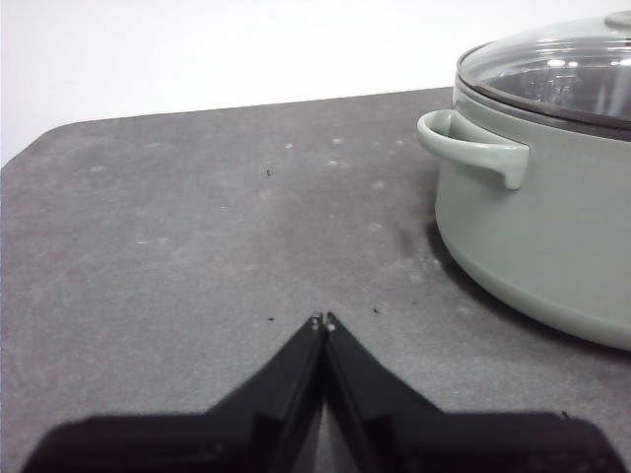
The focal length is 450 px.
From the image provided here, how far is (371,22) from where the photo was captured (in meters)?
0.717

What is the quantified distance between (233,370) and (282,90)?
586 millimetres

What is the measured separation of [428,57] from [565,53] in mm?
445

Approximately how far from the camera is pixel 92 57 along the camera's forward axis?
69.2 cm

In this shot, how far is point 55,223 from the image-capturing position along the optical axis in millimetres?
445

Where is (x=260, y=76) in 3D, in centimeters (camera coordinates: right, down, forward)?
(-10.2, -26.6, 74.1)

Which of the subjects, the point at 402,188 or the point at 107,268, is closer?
the point at 107,268

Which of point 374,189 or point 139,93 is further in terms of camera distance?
point 139,93

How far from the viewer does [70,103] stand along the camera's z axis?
0.722 meters

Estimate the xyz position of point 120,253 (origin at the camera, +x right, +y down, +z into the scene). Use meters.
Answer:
(-0.176, 0.015, 0.391)

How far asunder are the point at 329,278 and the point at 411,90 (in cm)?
52.4

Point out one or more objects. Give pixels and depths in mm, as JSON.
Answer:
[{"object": "steamer", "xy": [552, 236], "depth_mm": 235}, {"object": "bare table", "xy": [196, 246], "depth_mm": 393}]

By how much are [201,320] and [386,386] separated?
0.808 ft

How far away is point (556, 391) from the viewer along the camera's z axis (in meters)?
0.246

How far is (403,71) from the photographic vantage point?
2.509ft

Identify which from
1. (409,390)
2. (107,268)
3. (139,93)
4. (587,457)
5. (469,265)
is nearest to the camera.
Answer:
(587,457)

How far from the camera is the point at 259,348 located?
0.287 meters

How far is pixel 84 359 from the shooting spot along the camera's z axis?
28.8 centimetres
